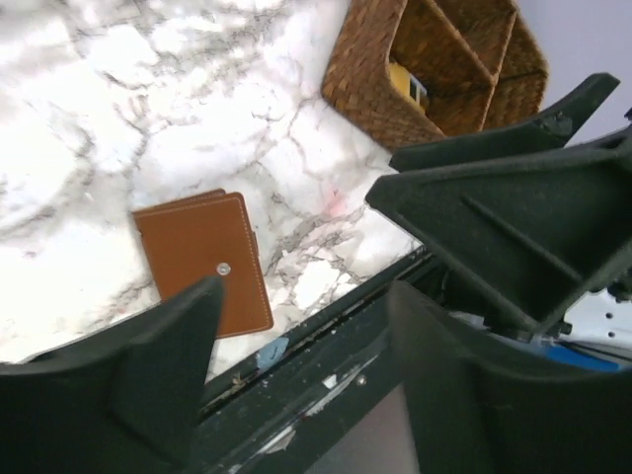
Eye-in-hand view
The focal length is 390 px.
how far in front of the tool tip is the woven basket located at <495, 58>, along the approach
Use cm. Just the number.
33.2
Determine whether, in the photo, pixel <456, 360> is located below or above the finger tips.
below
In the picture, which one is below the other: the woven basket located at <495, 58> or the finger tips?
the finger tips
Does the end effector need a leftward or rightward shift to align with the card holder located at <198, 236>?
left
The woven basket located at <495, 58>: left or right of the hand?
right
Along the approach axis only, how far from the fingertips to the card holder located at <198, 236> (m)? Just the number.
0.095
